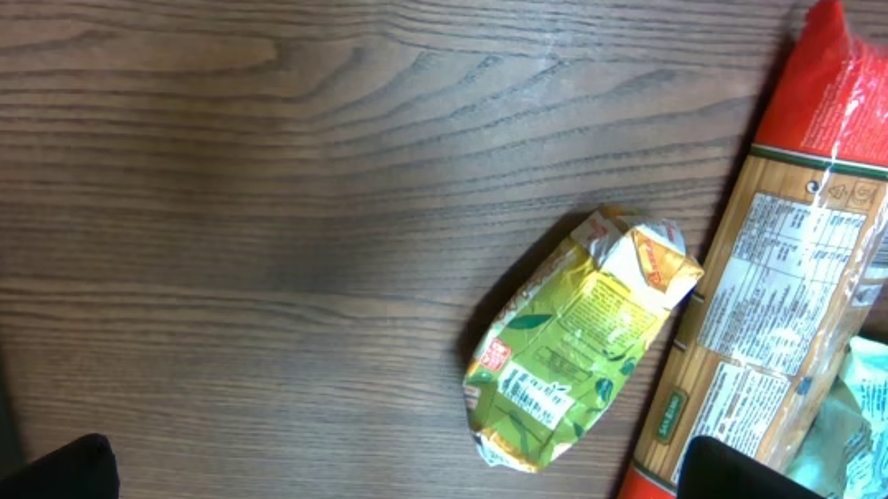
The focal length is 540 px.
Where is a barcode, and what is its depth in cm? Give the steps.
Location: (539, 397)
Endpoints: (507, 372), (563, 413)
Apparent size = sqrt((563 - 507)**2 + (413 - 372)**2) = 69 px
Real size ~ 3.5 cm
Distance from the camera = focal length * real size / apparent size = 540 * 3.5 / 69 = 27.4 cm
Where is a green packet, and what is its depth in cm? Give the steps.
Location: (575, 326)
Endpoints: (484, 458), (652, 220)
Apparent size = sqrt((652 - 484)**2 + (458 - 220)**2) = 291 px
Real size ~ 13.6 cm
Distance from the camera = focal length * real size / apparent size = 540 * 13.6 / 291 = 25.2 cm
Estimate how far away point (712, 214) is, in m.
0.28
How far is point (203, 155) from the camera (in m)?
0.26
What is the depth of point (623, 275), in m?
0.23
